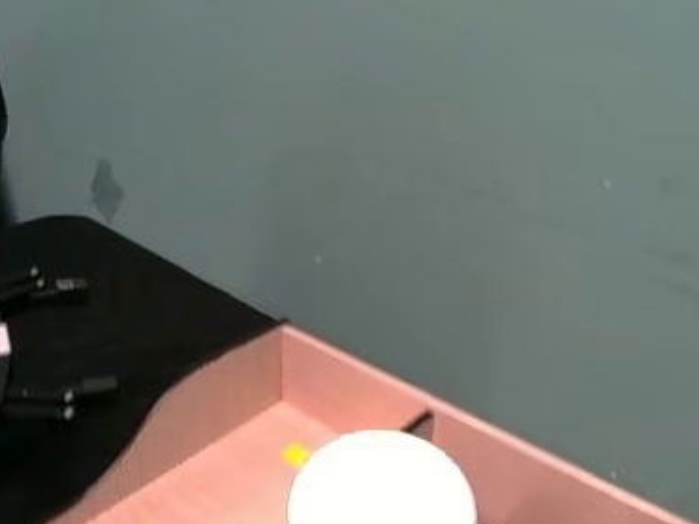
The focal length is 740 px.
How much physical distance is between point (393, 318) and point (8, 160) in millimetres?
669

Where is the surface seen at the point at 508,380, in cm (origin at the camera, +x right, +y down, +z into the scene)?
(11.7, 8.8, 54.4)

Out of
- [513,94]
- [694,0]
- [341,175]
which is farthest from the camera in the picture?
[341,175]

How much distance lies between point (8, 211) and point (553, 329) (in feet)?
2.805

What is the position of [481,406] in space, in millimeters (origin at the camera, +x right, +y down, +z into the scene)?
(103, 113, 568)

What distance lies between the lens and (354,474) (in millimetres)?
135

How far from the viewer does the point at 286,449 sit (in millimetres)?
410

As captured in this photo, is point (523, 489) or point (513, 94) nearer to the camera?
point (523, 489)

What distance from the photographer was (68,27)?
0.804 m

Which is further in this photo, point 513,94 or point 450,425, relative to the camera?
point 513,94

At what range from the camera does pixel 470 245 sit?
0.532 meters

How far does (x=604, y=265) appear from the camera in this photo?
1.530 ft

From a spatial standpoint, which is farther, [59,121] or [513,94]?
[59,121]

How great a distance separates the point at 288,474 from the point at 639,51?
0.300 m

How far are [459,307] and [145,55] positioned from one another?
0.400 metres

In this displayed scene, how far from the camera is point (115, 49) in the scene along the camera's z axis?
75.6 centimetres

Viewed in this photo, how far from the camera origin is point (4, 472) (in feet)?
1.630

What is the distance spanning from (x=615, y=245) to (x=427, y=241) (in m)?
0.144

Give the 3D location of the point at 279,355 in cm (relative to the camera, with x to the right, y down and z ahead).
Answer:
(-4.2, 5.6, 43.4)

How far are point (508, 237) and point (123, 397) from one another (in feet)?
1.065

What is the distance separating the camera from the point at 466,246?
0.533m

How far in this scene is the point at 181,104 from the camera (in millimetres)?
710

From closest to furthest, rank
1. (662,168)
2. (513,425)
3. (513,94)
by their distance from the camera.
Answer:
1. (662,168)
2. (513,94)
3. (513,425)
